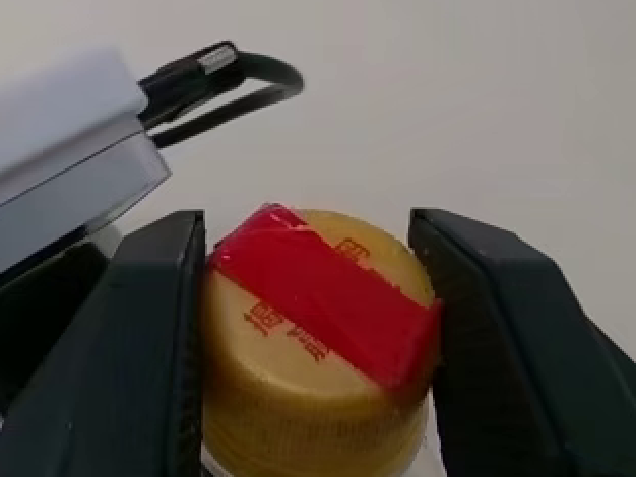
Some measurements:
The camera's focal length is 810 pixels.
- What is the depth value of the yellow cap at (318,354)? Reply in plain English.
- Its depth is about 83 millimeters.
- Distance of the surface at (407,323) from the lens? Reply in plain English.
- It's 86 millimeters away.
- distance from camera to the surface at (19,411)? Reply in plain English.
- Close to 65 millimeters.
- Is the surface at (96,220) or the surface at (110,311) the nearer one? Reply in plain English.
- The surface at (110,311).
